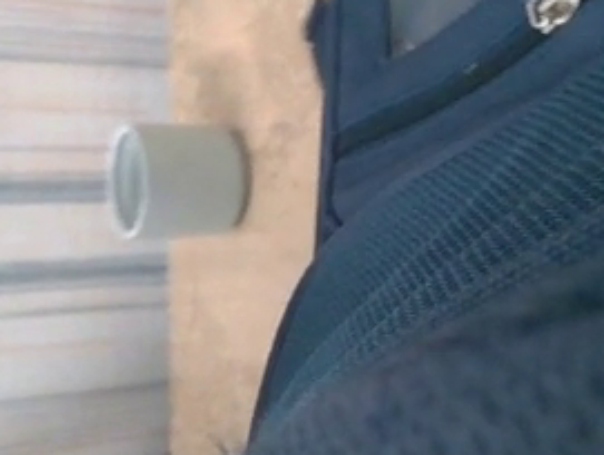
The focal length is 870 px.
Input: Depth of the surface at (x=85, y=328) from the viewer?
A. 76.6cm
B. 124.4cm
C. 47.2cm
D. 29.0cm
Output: A
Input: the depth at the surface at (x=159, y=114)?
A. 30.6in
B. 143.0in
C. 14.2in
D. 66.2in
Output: A
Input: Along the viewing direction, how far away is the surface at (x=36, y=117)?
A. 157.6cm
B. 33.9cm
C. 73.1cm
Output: C
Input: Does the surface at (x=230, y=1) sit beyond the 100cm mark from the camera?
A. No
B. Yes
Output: A
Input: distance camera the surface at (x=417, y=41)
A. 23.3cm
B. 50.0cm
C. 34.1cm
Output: C
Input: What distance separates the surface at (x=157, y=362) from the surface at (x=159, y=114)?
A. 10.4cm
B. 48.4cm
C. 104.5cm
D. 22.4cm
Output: D
